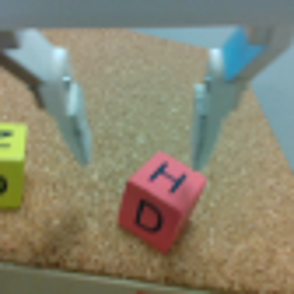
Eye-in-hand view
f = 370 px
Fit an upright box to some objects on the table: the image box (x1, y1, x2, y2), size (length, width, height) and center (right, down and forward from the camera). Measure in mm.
red letter cube: [119, 150, 206, 252], [35, 34, 37], [9, 32, 209] mm

